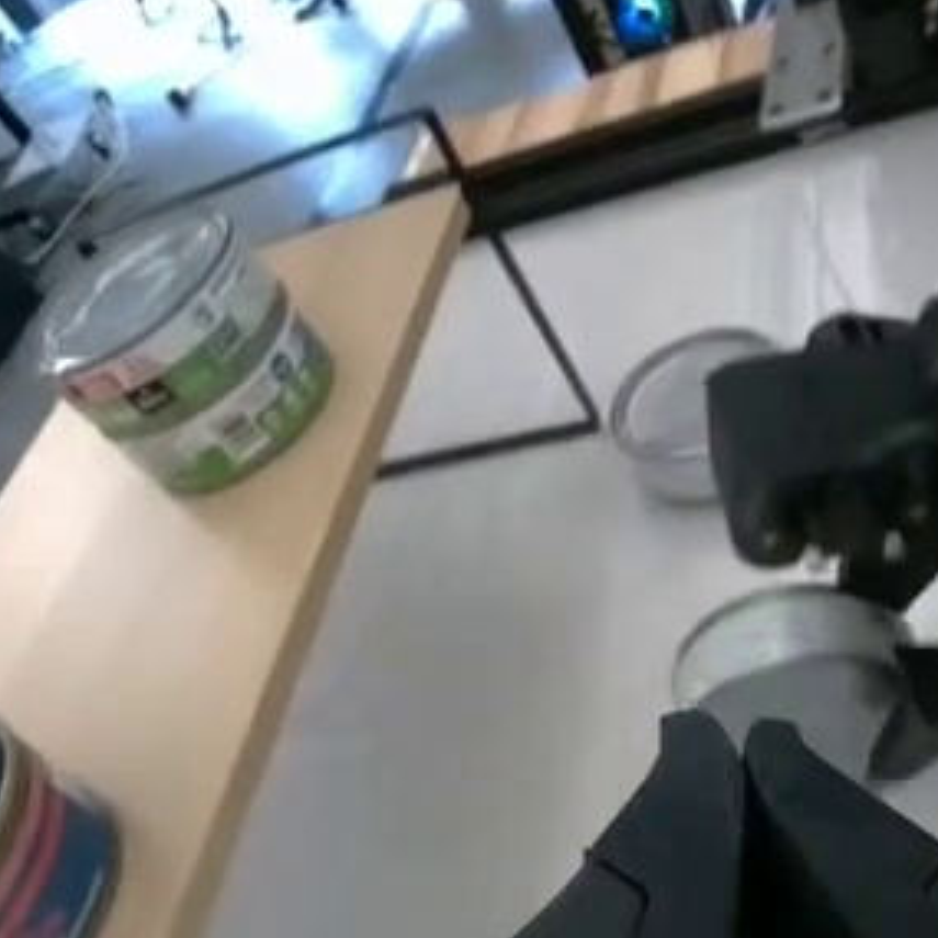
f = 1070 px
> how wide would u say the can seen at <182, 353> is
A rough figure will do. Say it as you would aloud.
Eight centimetres
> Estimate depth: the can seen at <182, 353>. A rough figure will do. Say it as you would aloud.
Thirty-five centimetres
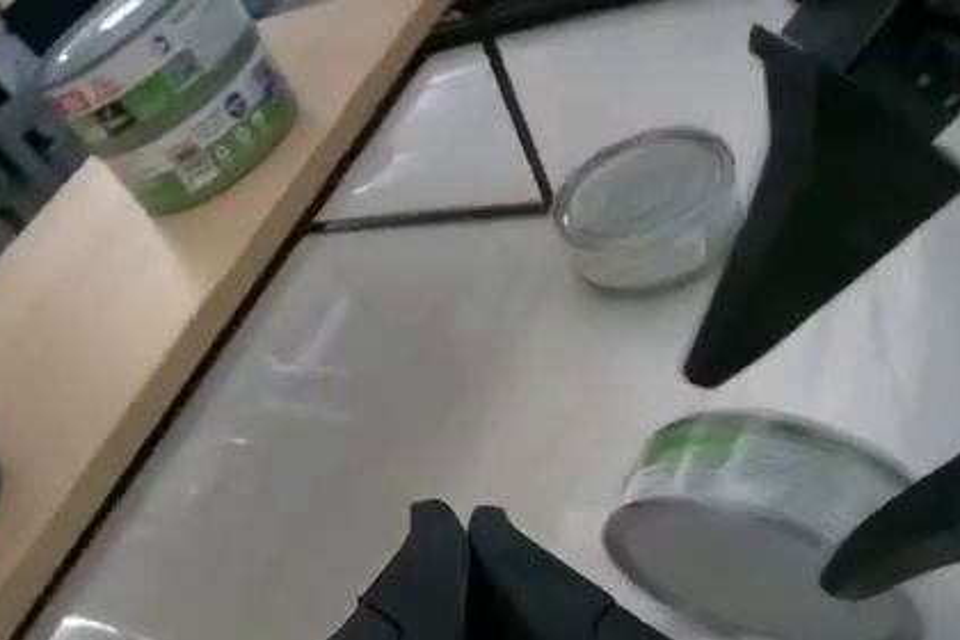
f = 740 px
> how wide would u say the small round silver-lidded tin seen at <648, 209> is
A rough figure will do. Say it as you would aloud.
Eight centimetres
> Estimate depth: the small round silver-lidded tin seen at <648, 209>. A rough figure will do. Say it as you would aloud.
Thirty-five centimetres
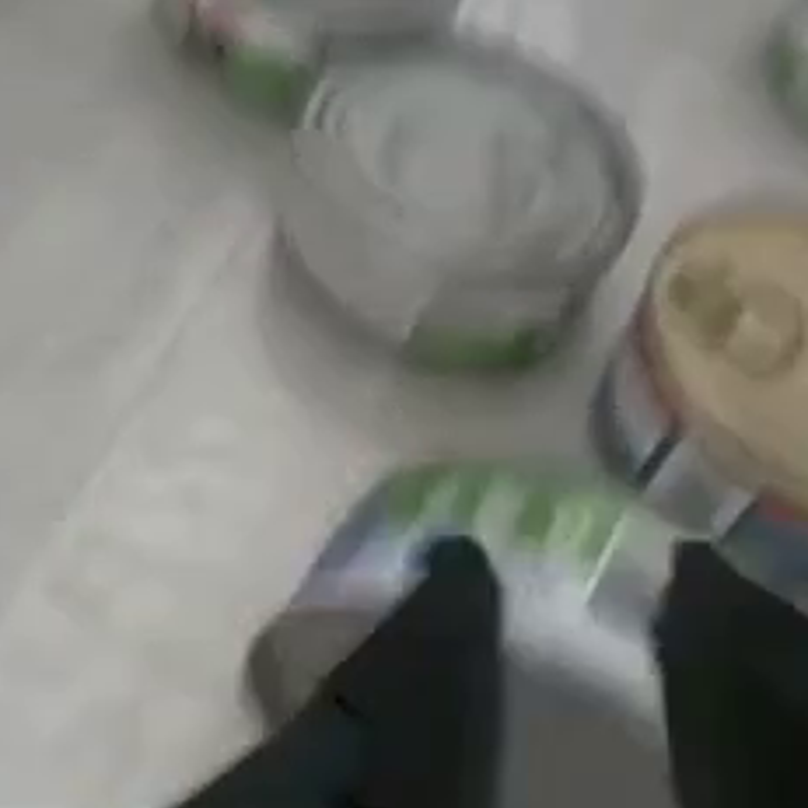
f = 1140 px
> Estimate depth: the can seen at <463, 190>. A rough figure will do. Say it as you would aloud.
Twenty-seven centimetres
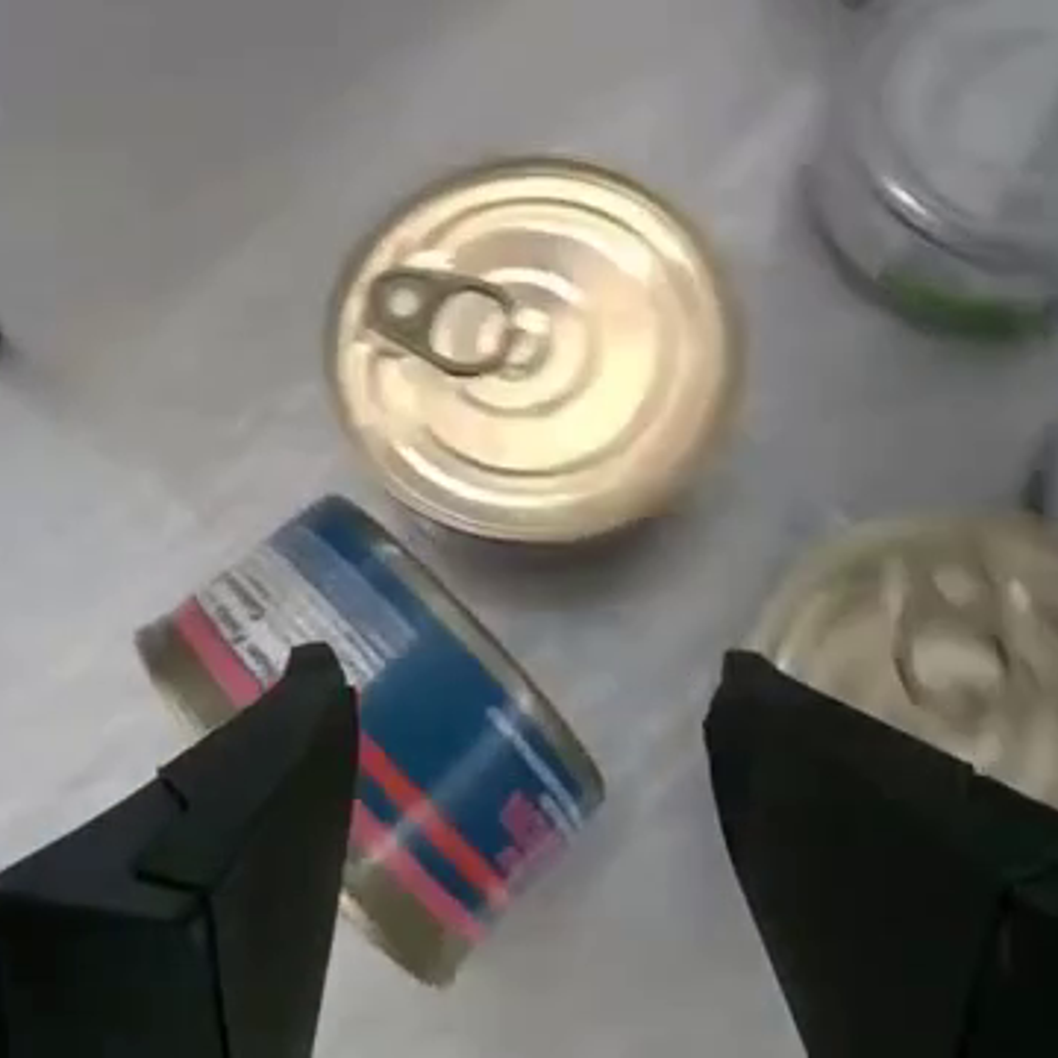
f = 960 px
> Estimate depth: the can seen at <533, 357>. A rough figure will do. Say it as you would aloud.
Twenty centimetres
